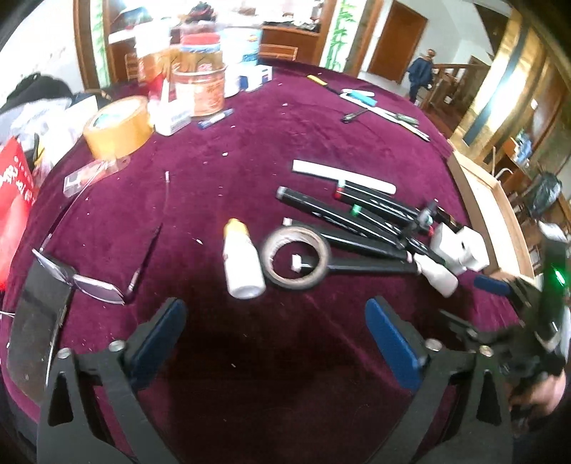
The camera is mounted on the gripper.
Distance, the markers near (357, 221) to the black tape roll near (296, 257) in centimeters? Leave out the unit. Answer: 8.1
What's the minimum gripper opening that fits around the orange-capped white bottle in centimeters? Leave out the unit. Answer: 2.8
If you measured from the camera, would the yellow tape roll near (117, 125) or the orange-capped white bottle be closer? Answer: orange-capped white bottle
